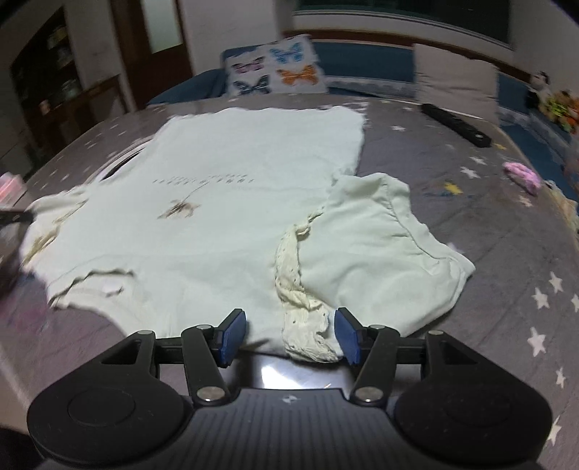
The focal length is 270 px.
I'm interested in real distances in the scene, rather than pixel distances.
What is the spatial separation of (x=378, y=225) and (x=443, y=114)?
1.226 feet

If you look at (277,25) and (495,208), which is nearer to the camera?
(495,208)

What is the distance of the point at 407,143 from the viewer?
0.336m

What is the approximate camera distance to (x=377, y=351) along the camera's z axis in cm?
7.8

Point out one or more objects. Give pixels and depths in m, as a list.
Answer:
- black remote (456,125): 0.361 m

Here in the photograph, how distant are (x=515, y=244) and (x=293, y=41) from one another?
179.0 cm

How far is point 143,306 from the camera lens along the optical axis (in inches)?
7.21

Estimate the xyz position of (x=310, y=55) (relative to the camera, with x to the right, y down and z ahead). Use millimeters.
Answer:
(130, -1238, 1366)

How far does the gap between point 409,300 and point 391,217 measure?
7.6 cm

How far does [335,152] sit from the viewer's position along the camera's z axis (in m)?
0.315

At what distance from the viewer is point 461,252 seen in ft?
0.653

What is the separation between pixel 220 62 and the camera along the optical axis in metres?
1.756

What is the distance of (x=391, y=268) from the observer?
0.163m

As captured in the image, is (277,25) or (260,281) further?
(277,25)

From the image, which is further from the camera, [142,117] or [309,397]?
[142,117]

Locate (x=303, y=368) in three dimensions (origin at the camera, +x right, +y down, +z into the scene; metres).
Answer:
(0.008, 0.070, 0.147)

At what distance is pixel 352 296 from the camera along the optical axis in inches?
6.15

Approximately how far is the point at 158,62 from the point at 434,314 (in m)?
2.988
